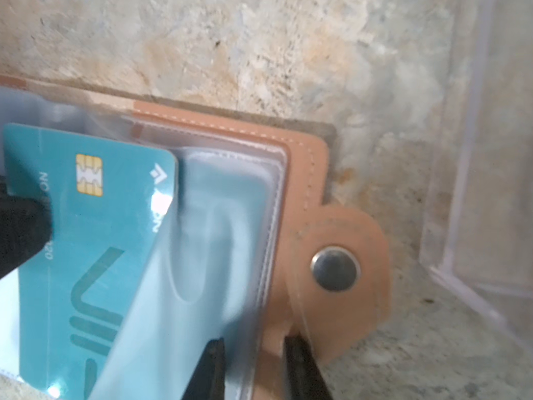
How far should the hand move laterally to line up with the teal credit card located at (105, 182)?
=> 47 mm to the left.
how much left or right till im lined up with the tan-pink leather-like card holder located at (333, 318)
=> 21 mm to the right.
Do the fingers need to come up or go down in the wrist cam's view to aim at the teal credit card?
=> Up.
